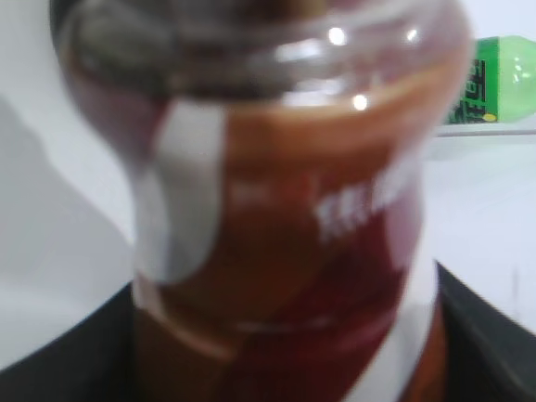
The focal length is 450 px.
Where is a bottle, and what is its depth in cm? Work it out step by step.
Position in the image: (520, 77)
Edge pixels: (517, 36), (520, 118)
Size in the image = √((520 − 517)² + (118 − 36)²) = 82 px
Physical size ≈ 2.7 cm
Distance = focal length × physical size ÷ size in the image = 450 × 2.7 ÷ 82 = 14.8 cm
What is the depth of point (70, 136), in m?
0.186
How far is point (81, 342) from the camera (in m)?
0.079
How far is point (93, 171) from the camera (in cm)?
19.3
